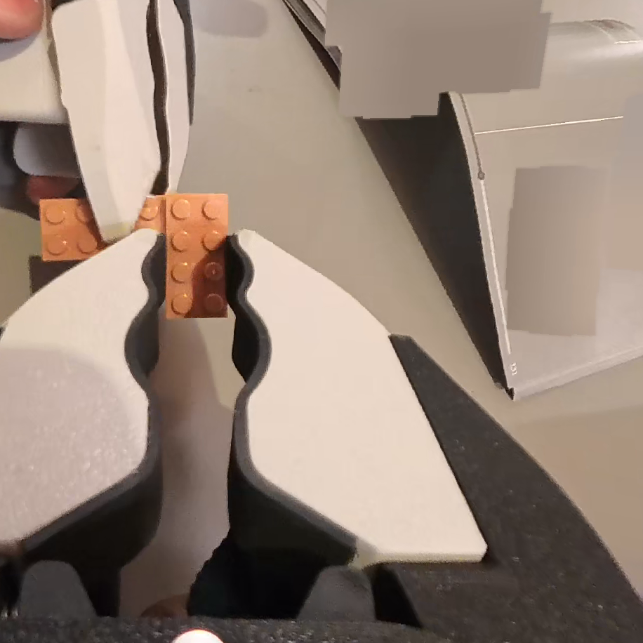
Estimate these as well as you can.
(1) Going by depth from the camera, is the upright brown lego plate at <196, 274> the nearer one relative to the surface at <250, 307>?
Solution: no
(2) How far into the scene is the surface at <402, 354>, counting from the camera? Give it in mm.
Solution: 98 mm
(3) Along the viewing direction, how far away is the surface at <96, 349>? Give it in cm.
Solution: 8.6 cm
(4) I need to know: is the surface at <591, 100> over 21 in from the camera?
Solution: no
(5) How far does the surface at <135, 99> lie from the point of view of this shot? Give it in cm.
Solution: 12.5 cm
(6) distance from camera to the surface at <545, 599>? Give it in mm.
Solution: 69 mm
